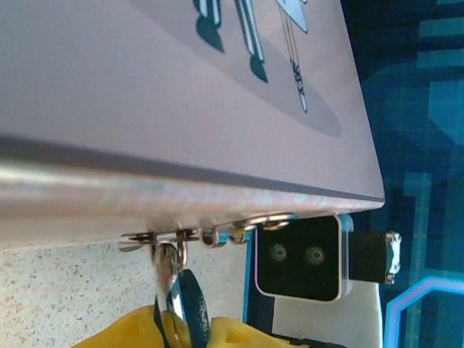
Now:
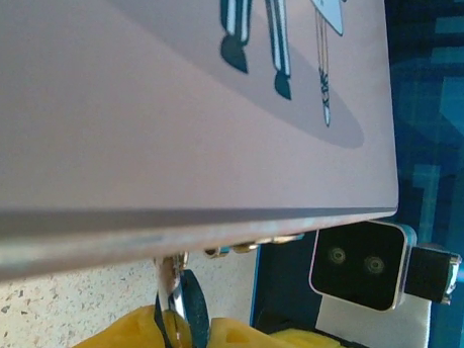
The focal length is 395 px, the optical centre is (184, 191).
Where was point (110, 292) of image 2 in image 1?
[62, 334]
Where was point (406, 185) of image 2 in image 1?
[398, 194]
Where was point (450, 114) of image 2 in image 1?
[439, 120]
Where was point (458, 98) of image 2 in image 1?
[446, 103]
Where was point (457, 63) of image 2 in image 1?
[443, 66]
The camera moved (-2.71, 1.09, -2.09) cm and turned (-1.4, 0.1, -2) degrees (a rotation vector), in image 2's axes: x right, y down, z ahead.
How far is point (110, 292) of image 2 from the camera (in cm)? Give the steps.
Match in image 1: (62, 334)
Lens distortion: small
With the camera's turn undone = (62, 334) rotated by (1.4, -0.1, 2) degrees = (58, 319)
Disparity in x = 58 - 110 = -52 px
Pixels from centre = 58 - 184 = -126 px
Depth = (focal length * move right - pixels from centre * move ahead) / disparity = (395 * (-2.71) - (-126) * (-2.09)) / (-52) = (-1070.45 - 263.34) / (-52) = -1333.79 / (-52) = 25.6 cm
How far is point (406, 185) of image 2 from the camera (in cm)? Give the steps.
Match in image 1: (398, 194)
Lens distortion: small
With the camera's turn undone = (398, 194) rotated by (1.4, -0.1, 2) degrees = (397, 192)
Disparity in x = 397 - 406 = -9 px, too small to triangulate
Estimated depth ≈ 58.7 cm
